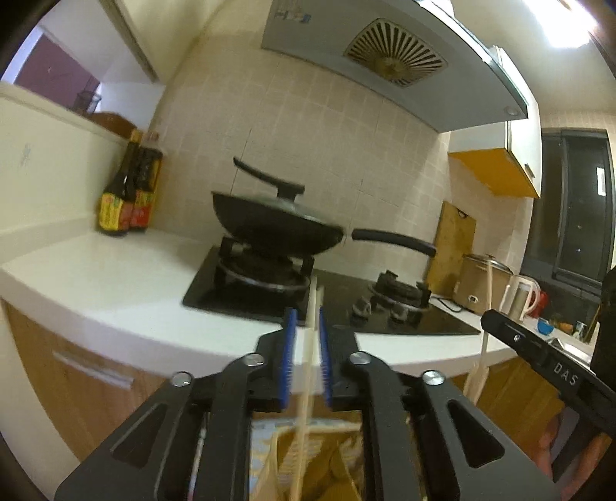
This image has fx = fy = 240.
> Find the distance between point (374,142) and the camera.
33.8 in.
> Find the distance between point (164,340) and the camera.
8.2 in.
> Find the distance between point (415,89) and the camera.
27.6 in.
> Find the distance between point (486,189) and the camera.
43.8 in.
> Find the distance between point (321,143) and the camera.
31.6 in.
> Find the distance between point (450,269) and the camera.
42.0 in.
